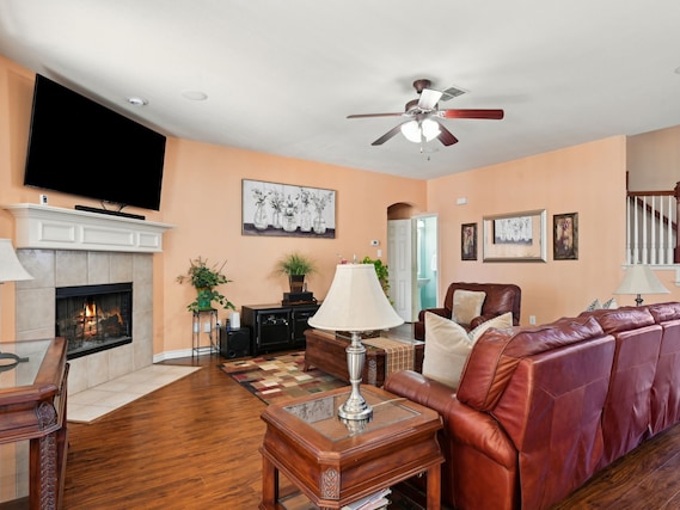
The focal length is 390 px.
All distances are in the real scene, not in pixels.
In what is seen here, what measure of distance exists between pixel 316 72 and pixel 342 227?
336cm

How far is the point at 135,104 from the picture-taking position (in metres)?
3.88

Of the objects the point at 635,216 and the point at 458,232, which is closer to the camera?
the point at 635,216

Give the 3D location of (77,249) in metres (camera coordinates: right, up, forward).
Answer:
(-2.40, 0.06, 3.61)

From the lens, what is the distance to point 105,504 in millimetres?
1998

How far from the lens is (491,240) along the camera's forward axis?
6.24 m

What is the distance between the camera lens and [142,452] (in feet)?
8.35

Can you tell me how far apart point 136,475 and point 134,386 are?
1.76 m

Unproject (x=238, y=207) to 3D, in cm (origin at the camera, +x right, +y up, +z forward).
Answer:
(-140, 66, 543)

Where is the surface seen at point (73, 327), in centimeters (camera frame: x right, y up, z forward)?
(-253, -69, 376)

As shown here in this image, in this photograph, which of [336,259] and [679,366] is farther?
[336,259]

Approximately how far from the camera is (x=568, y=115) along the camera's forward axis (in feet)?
13.6

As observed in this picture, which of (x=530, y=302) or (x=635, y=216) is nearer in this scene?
(x=635, y=216)

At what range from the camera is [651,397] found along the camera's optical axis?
2506 millimetres

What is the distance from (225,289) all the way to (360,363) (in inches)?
154

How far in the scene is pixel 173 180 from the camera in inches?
194

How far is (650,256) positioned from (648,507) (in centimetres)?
385

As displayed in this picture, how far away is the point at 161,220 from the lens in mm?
4824

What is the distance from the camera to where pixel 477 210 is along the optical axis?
21.3ft

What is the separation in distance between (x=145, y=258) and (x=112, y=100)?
5.58 ft

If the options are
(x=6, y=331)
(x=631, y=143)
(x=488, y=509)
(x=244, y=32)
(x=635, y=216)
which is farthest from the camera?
(x=631, y=143)

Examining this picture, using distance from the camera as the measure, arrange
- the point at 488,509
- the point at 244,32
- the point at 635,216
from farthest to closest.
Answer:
1. the point at 635,216
2. the point at 244,32
3. the point at 488,509

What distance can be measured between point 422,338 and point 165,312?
3.15 m
